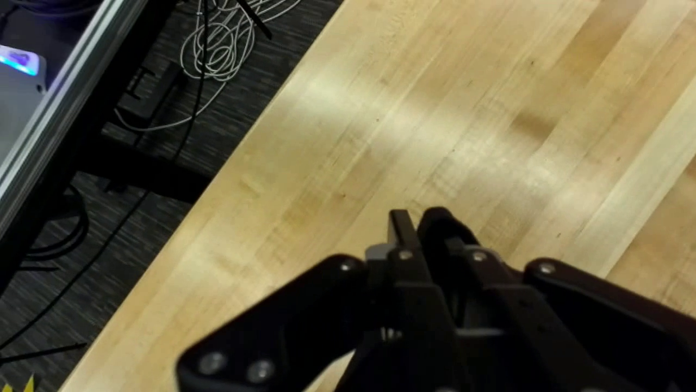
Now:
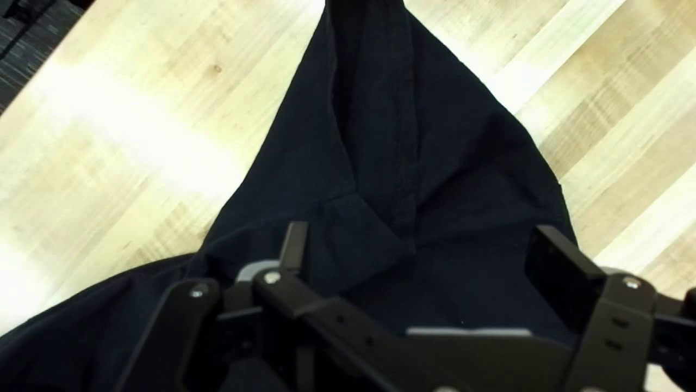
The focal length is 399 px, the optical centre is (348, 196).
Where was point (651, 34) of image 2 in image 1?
out of view
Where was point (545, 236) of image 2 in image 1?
on the gripper
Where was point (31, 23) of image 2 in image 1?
[127, 193]
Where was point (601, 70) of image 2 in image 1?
[664, 262]
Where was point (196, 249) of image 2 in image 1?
out of view
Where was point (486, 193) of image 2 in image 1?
out of view
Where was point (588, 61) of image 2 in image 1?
[646, 253]
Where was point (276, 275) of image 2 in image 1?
on the gripper
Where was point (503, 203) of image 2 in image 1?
out of view
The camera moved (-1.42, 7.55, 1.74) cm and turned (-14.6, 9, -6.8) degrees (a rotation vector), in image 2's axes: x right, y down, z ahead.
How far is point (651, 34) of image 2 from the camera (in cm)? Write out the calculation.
Same point in image 1: out of view, so can't triangulate
Depth by eye: about 25.6 cm
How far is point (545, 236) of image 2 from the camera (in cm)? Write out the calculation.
Same point in image 1: it moves with the camera, so can't triangulate
Depth by eye: about 14.7 cm
